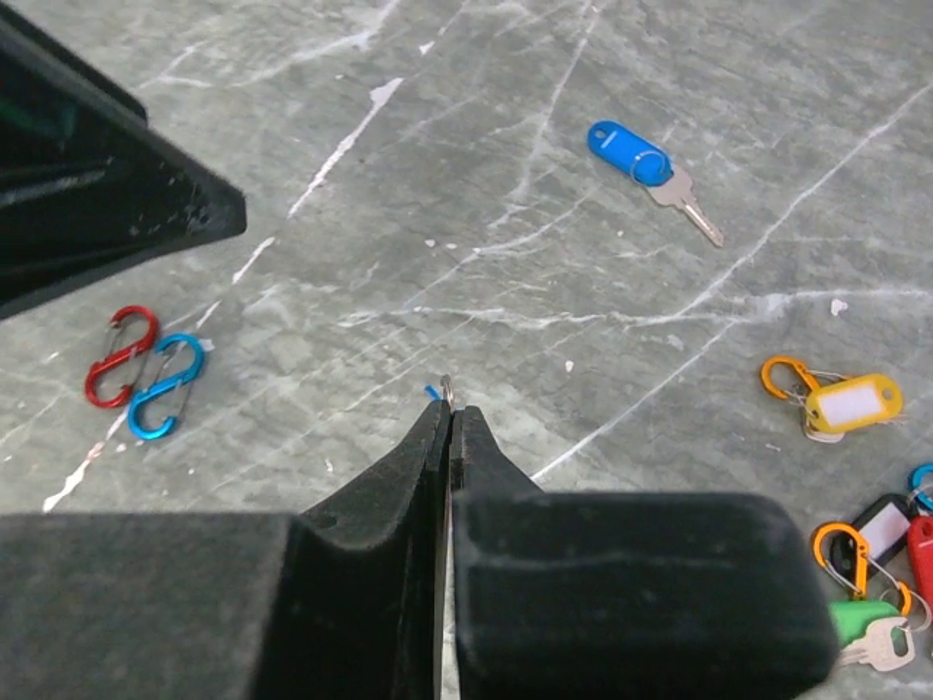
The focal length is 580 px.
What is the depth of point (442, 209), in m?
0.30
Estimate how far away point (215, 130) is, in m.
0.31
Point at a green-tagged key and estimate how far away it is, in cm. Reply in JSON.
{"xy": [853, 616], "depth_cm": 24.8}
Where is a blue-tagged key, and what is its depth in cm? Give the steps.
Location: (623, 149)
Edges: (650, 194), (673, 165)
Span in pixels = √((673 − 650)² + (194 − 165)²) = 37 px
Physical span ≈ 1.9 cm
Depth = focal length × physical span / span in pixels = 580 × 1.9 / 37 = 29.8 cm
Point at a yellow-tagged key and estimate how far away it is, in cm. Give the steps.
Location: (869, 400)
Edges: (847, 381), (859, 427)
Span in pixels = √((859 − 847)² + (427 − 381)²) = 48 px
Physical span ≈ 2.2 cm
Depth = focal length × physical span / span in pixels = 580 × 2.2 / 48 = 26.6 cm
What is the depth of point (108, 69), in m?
0.31
